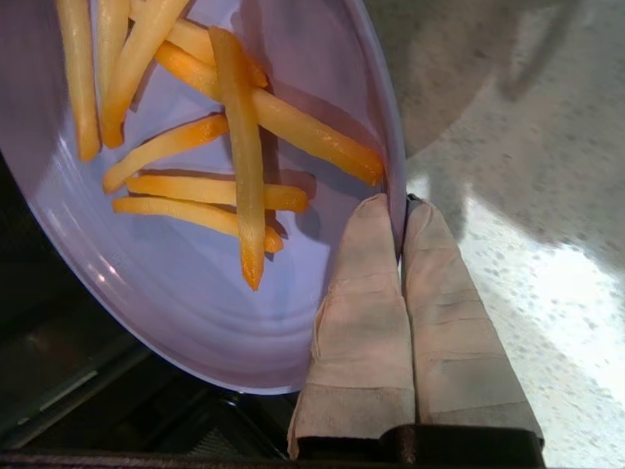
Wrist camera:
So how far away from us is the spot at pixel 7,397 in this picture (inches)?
9.1 inches
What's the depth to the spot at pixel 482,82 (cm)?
16.5 centimeters
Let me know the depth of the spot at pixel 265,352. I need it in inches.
7.2 inches
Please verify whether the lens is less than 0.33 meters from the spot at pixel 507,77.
yes
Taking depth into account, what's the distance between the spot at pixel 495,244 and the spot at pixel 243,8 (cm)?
13.4 centimeters
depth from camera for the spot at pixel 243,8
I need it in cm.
14.4 centimeters
